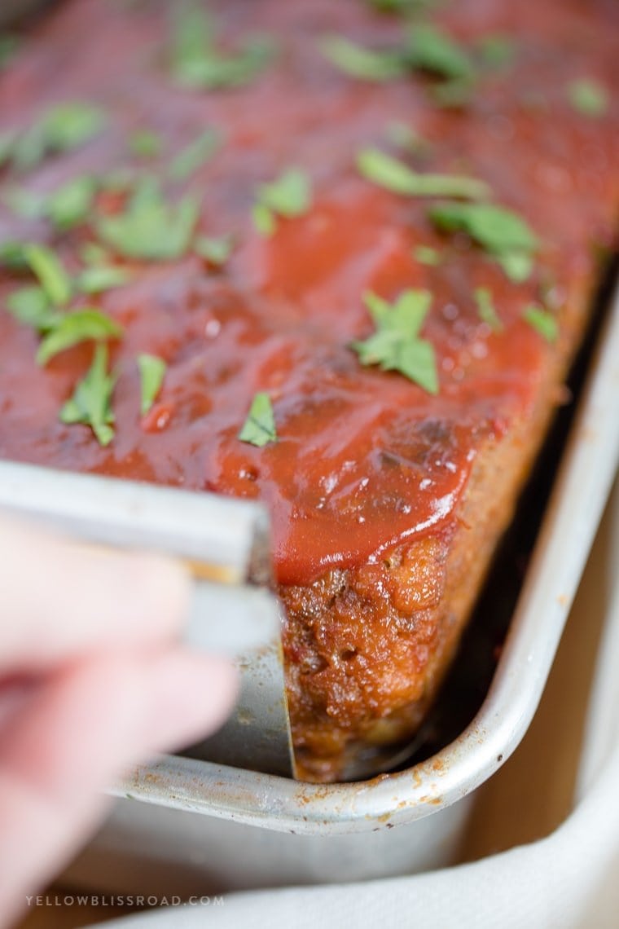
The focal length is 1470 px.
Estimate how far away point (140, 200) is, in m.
0.22
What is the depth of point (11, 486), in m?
0.14
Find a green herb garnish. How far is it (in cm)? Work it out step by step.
Position in the image: (414, 179)
Edges: (357, 163), (488, 195)
Size in the image = sqrt((488 - 357)**2 + (195 - 163)**2) = 135 px
Physical size ~ 2.0 cm
Distance = focal length * physical size / size in the image = 1470 * 2.0 / 135 = 21.8 cm
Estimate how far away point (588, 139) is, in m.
0.23
